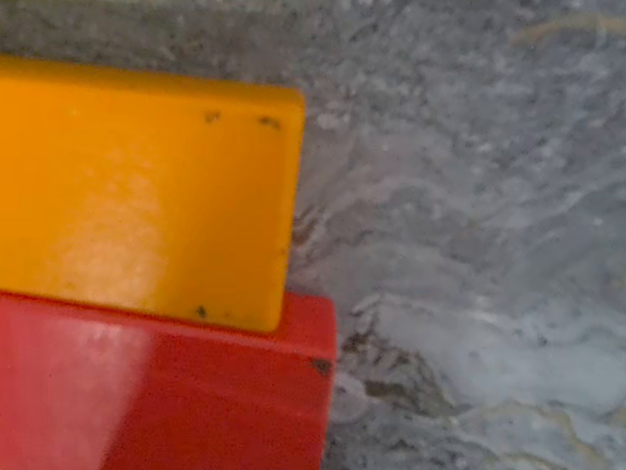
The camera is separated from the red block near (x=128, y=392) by 7.7 centimetres.
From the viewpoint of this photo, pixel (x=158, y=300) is 7.2 centimetres away.
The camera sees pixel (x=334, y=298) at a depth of 9.0 centimetres.
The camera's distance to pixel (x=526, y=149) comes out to 8.2 centimetres.
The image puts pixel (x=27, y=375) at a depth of 7.6 centimetres.
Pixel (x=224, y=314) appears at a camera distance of 7.3 centimetres.
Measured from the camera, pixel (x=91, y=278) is 7.1 centimetres away.
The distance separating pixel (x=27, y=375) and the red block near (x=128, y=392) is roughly 1.5 centimetres.
